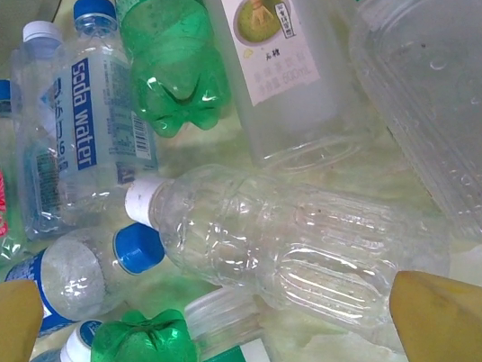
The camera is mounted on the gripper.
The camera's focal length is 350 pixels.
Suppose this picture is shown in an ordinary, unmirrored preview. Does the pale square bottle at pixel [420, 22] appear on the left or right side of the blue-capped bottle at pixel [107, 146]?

right

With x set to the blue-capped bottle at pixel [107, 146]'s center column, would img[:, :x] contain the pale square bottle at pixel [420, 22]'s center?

no

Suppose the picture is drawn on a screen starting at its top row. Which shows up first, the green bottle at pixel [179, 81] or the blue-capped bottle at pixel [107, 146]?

the green bottle

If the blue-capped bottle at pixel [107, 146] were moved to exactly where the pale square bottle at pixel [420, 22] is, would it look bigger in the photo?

yes

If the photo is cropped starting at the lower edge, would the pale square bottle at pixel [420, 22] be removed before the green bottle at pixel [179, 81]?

no

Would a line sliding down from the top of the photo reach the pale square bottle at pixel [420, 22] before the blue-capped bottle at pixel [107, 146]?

yes

